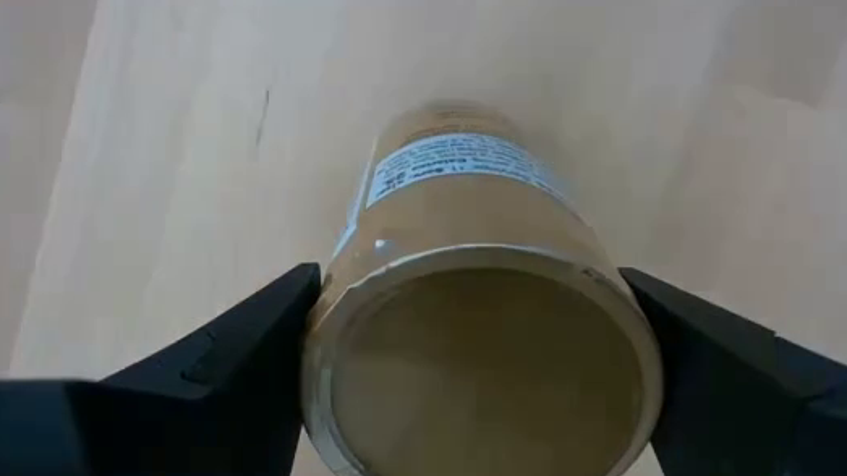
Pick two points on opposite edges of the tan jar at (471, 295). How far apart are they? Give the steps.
True span ≈ 4.8 cm
Opposite edges: (321, 295), (632, 295)
Span in pixels = 632 - 321 = 311 px
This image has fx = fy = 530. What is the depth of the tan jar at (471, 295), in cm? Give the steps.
Depth = focal length * true span / span in pixels = 530 * 4.8 / 311 = 8.2 cm
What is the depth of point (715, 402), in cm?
7.1
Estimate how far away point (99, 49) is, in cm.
20.4
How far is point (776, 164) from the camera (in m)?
0.206
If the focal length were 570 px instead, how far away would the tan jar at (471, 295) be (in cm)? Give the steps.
Depth = focal length * true span / span in pixels = 570 * 4.8 / 311 = 8.8 cm
